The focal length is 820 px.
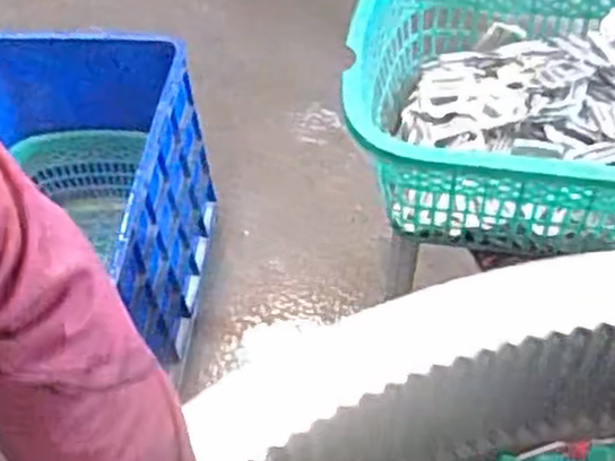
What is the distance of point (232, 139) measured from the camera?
2072mm

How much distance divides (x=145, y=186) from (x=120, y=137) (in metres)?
0.385

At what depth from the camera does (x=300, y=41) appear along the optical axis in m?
2.159

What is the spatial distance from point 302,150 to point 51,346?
1.580m

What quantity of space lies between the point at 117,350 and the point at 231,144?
1746 mm

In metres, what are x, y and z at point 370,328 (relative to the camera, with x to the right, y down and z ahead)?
(0.040, 0.062, 0.515)

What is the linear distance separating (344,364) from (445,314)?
75 mm

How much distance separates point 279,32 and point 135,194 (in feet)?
3.551

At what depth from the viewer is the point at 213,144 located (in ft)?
6.799

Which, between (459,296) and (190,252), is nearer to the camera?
(459,296)

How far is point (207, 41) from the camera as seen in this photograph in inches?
92.48

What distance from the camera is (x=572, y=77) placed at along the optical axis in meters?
0.785

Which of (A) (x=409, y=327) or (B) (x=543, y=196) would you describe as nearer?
(A) (x=409, y=327)

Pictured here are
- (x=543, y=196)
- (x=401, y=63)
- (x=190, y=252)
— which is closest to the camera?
(x=543, y=196)

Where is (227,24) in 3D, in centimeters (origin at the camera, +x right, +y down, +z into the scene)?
(-22.3, -57.5, 235.7)

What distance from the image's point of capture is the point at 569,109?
780mm

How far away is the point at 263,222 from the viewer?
176.9 cm

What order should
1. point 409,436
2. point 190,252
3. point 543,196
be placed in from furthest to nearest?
point 190,252
point 543,196
point 409,436

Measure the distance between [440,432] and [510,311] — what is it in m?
0.105

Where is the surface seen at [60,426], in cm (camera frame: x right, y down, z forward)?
(-9.9, 7.9, 32.5)

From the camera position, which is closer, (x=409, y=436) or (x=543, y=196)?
(x=409, y=436)

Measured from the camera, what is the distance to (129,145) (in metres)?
1.653

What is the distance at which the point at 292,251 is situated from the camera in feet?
5.496
